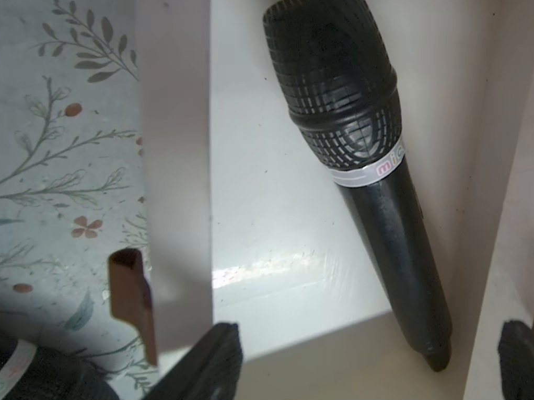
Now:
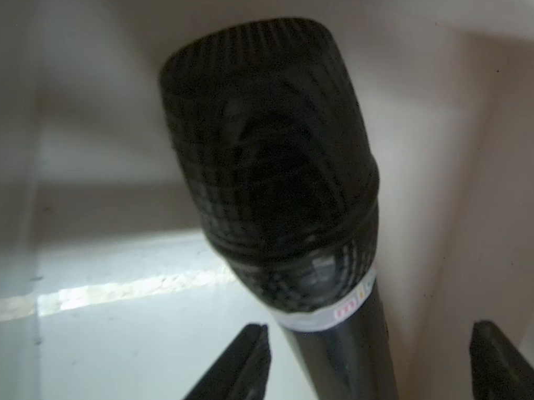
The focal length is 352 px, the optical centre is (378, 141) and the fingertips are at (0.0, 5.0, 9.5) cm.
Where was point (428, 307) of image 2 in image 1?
[461, 221]
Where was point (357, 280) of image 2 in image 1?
[389, 144]
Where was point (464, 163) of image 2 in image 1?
[475, 85]
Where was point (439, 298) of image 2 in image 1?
[468, 213]
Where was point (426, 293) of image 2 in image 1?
[458, 208]
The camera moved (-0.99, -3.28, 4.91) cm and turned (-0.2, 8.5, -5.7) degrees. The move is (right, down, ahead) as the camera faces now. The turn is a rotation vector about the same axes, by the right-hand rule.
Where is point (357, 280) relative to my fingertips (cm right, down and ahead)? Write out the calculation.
In image 1: (389, 144)
Lens distortion: small
Corrected for the turn = (389, 144) rotated by (0.2, -8.5, 5.7) degrees = (336, 141)
Disparity in y = 141 - 280 = -139 px
Pixels from centre = 141 - 141 = 0 px
Depth = (focal length × move down - pixels from centre × move ahead) / disparity = (352 × (-3.28) - 0 × 4.91) / (-139) = (-1154.56 - 0) / (-139) = -1154.56 / (-139) = 8.3 cm
Right of the camera ≈ -0.5 cm
Down from the camera ≈ 3.1 cm
Offset = (right, down, depth) - fingertips = (-0.5, 3.1, 8.3) - (0.0, 5.0, 9.5) = (-0.5, -1.9, -1.2) cm
Is that point where the fingertips would close? no
